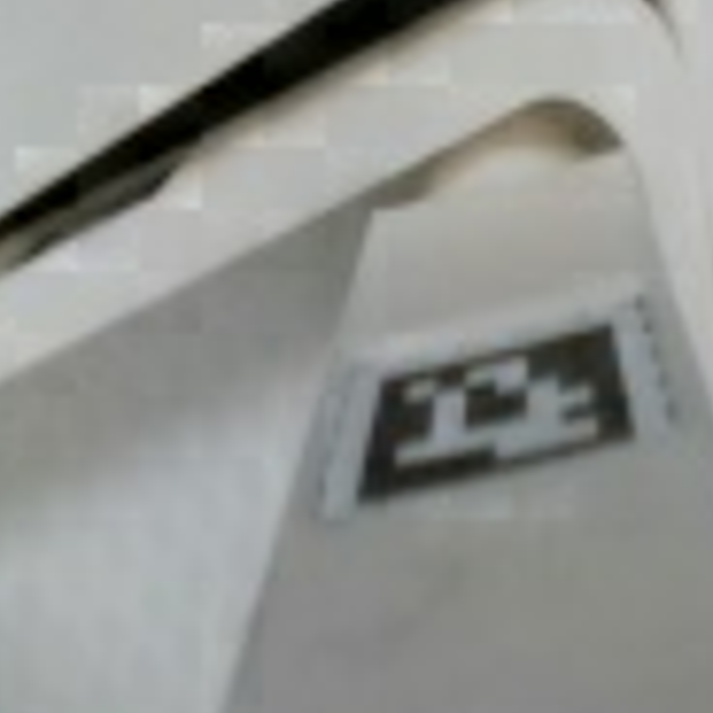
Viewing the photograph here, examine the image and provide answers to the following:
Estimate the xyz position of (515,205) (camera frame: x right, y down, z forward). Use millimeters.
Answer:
(19, -10, 143)

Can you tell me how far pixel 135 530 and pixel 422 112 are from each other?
6.3 cm

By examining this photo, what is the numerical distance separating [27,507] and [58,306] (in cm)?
3.6

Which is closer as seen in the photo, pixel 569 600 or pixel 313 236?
pixel 569 600

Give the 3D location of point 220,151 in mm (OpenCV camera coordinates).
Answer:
(-16, -14, 150)

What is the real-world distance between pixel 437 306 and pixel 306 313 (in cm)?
7.0

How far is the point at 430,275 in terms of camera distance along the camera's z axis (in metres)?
0.115

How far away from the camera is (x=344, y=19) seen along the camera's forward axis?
157 mm

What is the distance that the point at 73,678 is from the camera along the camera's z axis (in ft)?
0.618

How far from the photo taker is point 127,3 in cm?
14.8

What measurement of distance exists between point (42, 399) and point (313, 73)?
2.03 inches

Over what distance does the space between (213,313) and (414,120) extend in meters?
0.044

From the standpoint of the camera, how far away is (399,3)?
158mm

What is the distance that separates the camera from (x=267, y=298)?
0.581 feet

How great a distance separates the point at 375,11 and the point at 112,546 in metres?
0.062

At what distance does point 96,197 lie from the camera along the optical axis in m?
0.156

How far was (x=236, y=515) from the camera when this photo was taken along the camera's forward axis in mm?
182

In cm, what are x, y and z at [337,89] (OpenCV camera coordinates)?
(-0.2, -1.8, 14.7)

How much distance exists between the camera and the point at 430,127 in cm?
14.6
